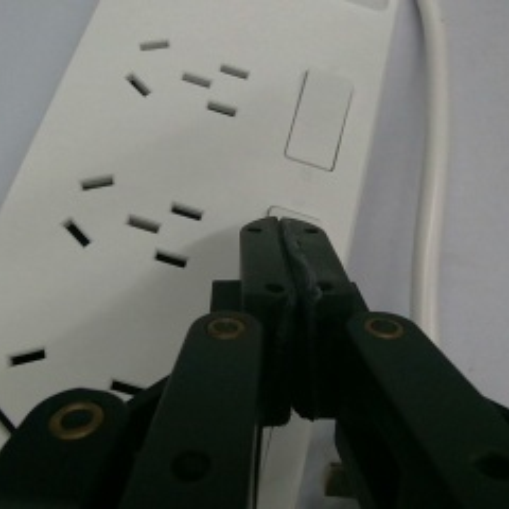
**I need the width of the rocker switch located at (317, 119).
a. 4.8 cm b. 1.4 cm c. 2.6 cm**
b

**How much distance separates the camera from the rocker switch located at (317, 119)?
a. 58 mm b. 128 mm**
b

